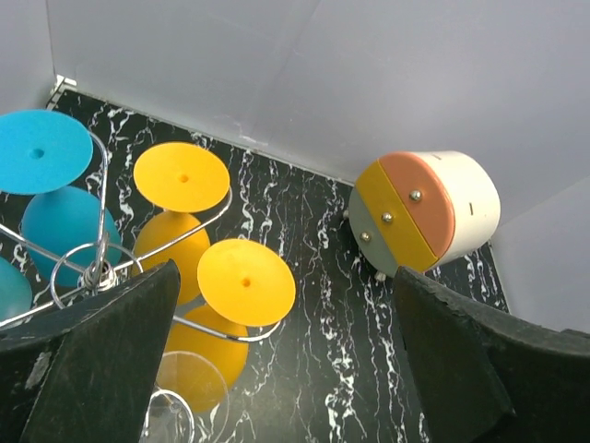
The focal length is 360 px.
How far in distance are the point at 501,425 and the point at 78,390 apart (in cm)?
9.1

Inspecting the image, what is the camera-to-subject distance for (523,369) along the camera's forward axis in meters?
0.066

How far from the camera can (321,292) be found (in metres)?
0.698

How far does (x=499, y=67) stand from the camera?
2.232 feet

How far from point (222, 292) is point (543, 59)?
0.754 meters

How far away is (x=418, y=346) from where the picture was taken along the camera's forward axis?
118 mm

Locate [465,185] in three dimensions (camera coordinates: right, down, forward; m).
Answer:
(0.312, -0.069, 0.634)

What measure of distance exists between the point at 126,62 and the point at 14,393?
0.745 metres

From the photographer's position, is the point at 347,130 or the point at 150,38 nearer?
the point at 150,38

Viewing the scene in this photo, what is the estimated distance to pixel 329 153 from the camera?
0.857m

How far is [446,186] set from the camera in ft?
1.978

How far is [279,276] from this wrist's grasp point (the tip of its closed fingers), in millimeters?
131

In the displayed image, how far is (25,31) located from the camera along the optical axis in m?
0.554

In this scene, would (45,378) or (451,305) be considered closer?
(45,378)

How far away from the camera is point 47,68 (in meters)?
0.663

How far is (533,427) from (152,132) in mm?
765

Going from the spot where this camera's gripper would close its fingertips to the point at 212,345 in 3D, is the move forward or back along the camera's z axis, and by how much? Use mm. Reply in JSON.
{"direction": "forward", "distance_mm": 151}

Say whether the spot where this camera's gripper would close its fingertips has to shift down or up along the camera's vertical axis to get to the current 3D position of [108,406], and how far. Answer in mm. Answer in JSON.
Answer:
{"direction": "down", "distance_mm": 28}

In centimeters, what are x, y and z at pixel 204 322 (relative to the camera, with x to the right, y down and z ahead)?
(-6.5, 7.6, 27.9)

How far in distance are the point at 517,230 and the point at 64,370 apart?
3.837 feet

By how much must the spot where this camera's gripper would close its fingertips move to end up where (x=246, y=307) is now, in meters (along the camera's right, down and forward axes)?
(-0.027, 0.038, 0.099)

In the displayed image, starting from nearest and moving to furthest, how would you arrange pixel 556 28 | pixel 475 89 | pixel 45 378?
pixel 45 378 < pixel 556 28 < pixel 475 89

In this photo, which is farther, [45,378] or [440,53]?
[440,53]

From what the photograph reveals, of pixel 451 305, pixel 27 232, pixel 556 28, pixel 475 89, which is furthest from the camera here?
pixel 475 89

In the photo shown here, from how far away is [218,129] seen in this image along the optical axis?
0.790 m

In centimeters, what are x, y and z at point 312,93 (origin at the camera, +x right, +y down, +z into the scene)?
(4.8, -26.3, 73.0)

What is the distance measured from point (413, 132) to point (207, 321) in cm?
68.8
